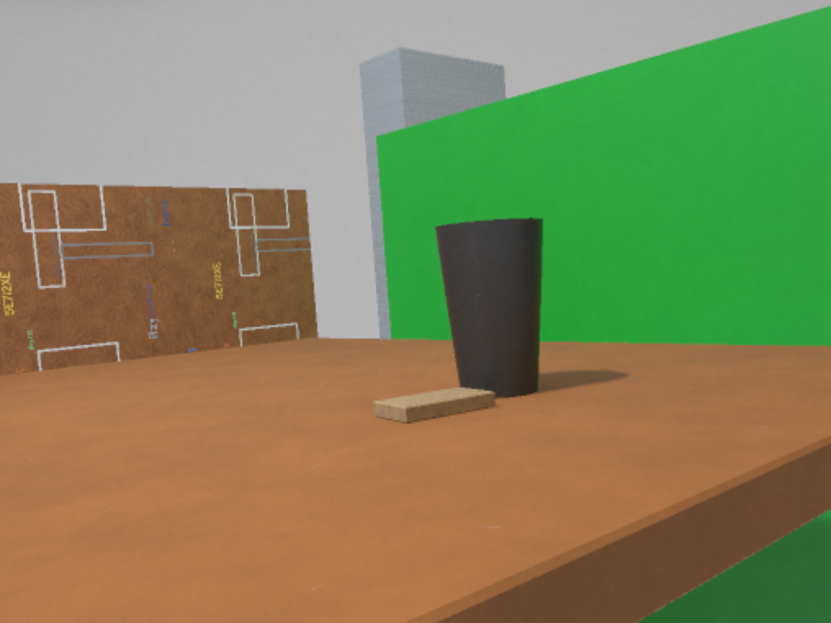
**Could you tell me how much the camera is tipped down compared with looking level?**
roughly 2°

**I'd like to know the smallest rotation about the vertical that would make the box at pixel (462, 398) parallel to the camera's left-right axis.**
roughly 33°

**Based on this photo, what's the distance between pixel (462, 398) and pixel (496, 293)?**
roughly 7 cm

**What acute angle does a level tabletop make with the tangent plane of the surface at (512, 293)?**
roughly 85°

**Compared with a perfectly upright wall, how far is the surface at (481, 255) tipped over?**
roughly 5°

